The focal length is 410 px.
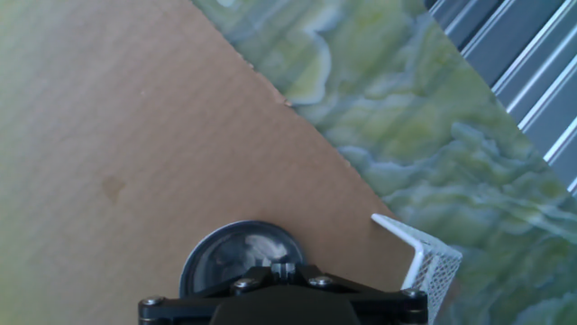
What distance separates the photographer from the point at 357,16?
253 mm

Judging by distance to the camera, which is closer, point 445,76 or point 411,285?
point 411,285

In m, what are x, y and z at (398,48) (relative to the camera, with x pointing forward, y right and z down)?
(0.264, 0.070, -0.071)

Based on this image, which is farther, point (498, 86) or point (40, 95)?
point (498, 86)

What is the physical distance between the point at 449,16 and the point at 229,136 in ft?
0.548

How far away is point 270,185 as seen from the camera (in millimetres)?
251

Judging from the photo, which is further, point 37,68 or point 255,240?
point 255,240

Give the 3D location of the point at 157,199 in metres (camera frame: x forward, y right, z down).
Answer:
(0.233, -0.076, 0.023)

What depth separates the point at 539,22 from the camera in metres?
0.293

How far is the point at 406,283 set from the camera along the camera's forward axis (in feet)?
0.727

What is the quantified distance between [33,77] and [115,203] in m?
0.076

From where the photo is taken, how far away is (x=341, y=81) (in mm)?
258

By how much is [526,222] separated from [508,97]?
101 millimetres

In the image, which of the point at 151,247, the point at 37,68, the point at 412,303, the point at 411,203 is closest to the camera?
the point at 412,303

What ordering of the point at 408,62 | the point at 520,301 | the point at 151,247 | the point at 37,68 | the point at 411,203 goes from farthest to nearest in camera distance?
the point at 520,301, the point at 411,203, the point at 408,62, the point at 151,247, the point at 37,68

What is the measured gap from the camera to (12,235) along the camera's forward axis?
215 mm

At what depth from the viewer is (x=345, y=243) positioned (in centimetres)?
27.2

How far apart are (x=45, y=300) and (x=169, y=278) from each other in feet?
0.216

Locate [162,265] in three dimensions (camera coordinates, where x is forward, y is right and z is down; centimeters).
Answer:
(24.0, -7.5, 6.3)

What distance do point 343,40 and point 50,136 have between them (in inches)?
6.84

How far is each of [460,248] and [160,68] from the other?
244 mm

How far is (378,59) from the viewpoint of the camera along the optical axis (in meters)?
0.262

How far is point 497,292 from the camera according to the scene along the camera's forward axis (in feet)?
1.066
